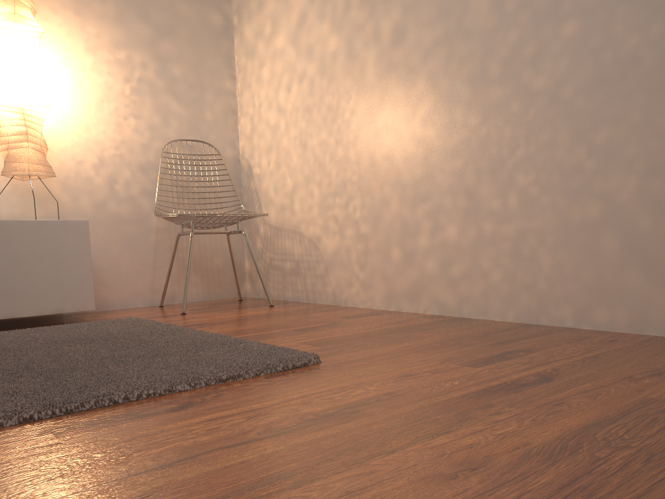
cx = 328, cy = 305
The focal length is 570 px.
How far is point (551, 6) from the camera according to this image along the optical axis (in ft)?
6.09

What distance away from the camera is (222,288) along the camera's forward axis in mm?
3390

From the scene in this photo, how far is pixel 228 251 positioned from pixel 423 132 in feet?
4.94

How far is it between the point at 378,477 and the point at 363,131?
2095 millimetres

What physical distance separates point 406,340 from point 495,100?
95cm

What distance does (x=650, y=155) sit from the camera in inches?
65.6

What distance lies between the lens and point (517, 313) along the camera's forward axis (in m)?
2.06

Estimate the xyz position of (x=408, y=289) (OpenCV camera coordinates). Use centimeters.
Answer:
(34, -7, 246)

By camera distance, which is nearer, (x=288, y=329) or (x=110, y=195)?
(x=288, y=329)

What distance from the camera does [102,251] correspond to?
2.94m

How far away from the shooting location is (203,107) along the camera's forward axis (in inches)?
128

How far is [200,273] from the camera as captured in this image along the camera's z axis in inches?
130

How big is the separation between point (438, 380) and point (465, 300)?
1039 mm

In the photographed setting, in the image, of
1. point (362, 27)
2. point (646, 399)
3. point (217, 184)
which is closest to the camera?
point (646, 399)

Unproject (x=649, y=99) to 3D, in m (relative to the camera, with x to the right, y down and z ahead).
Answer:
(0.93, -0.59, 1.66)

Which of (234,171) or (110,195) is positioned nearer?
(110,195)

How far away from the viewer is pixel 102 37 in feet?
9.45

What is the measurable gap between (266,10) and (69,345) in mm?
2199

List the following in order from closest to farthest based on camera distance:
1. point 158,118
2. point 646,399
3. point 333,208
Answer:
1. point 646,399
2. point 333,208
3. point 158,118

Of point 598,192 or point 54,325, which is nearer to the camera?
point 598,192

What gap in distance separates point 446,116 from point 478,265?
59cm

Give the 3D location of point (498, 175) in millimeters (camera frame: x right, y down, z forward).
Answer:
(613, -468, 2064)

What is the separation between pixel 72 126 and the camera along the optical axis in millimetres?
2815
